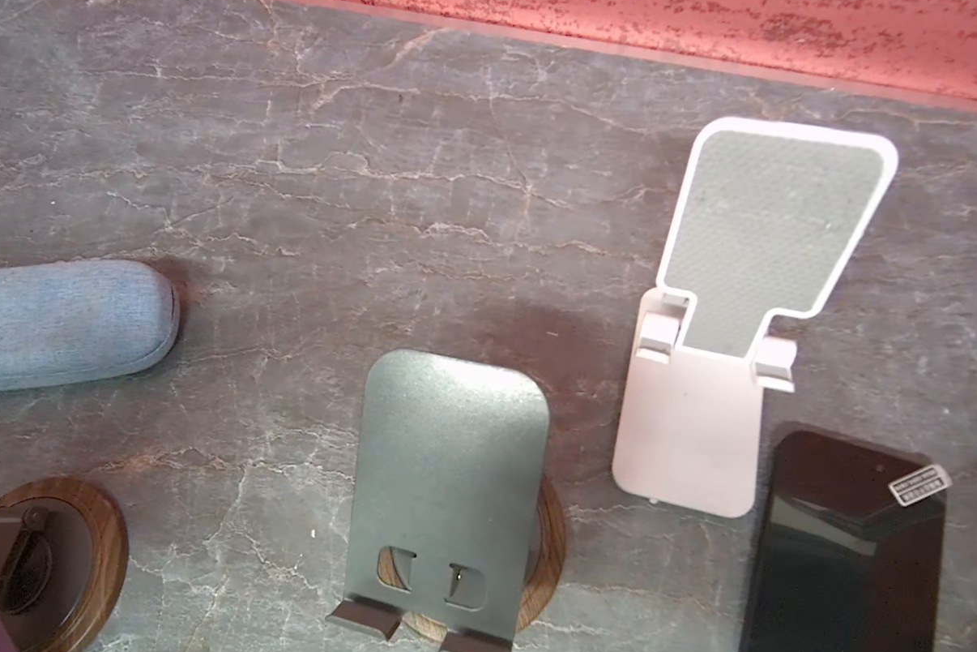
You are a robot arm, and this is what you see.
**Question:** For a two-finger grasp, how wide is the grey metal phone stand @ [451, 444]? No need to be exact. Reply in plain English.
**Answer:** For the grey metal phone stand @ [451, 444], the width is 7 centimetres.

**Question:** Where along the depth axis is the round wooden phone stand @ [52, 542], counting from the camera? No need to be exact. Reply in plain English.
**Answer:** The distance from the camera to the round wooden phone stand @ [52, 542] comes out to 27 centimetres.

**Question:** What's the camera's distance to the grey metal phone stand @ [451, 444]? No need to be exact. Reply in plain English.
**Answer:** From where the picture was taken, the grey metal phone stand @ [451, 444] is about 19 centimetres away.

